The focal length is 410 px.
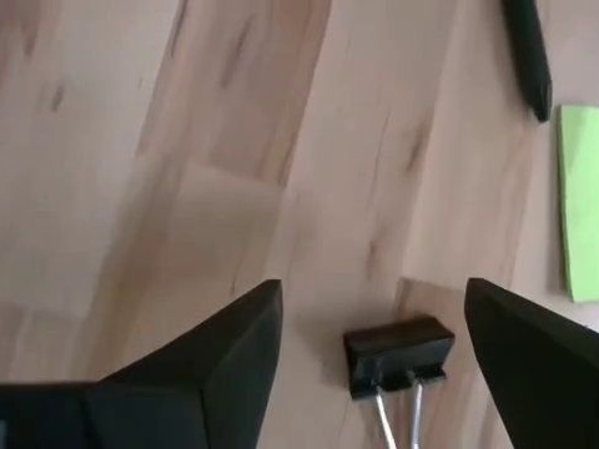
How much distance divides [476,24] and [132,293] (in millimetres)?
143

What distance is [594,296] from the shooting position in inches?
5.63

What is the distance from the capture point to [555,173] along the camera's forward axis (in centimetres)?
14.2

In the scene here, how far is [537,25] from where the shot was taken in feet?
0.45

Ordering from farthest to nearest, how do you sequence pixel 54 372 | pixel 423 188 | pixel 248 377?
pixel 423 188, pixel 54 372, pixel 248 377

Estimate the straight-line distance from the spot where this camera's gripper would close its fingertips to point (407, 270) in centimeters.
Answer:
2.7

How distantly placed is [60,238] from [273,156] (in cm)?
6.1

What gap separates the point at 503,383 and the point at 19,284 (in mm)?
120

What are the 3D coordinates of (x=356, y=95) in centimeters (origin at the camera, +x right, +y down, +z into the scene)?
(1.8, -4.2, 12.9)

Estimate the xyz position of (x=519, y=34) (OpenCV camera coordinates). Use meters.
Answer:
(0.080, -0.069, 0.138)

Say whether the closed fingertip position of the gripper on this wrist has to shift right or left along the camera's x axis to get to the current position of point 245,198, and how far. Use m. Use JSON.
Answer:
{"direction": "left", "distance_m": 0.038}

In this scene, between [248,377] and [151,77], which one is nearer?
[248,377]

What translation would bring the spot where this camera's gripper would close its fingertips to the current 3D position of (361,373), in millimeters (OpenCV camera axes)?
(-3, 27, 15)

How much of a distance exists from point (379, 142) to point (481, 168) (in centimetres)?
3.9

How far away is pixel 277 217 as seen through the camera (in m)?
0.12

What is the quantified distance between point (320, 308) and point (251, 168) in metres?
0.05

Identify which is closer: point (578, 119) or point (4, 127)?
point (4, 127)

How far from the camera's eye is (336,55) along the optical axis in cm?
12.8

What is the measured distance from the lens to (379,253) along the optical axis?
0.422 feet

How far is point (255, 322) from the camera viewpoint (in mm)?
80

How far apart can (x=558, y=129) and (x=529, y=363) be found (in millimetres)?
109

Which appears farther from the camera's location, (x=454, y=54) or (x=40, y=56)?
(x=454, y=54)

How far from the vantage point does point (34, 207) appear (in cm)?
11.2

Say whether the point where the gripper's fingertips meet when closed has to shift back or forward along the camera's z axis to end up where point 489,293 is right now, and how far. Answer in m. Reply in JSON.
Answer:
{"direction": "back", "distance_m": 0.019}

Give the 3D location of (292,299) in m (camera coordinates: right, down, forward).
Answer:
(-0.002, 0.023, 0.123)

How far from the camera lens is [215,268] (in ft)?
0.39

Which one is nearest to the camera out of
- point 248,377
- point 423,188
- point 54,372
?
point 248,377
